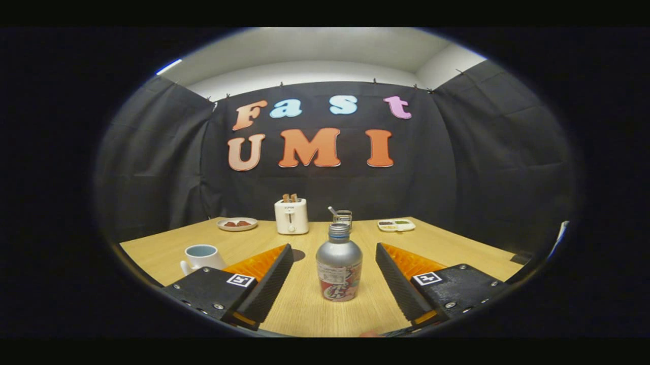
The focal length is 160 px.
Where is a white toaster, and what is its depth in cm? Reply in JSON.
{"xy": [290, 216], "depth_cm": 63.2}
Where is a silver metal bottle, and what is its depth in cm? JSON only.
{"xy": [339, 268], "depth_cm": 20.1}
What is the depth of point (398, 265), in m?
0.10
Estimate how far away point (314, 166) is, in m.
0.91
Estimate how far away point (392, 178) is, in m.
0.88
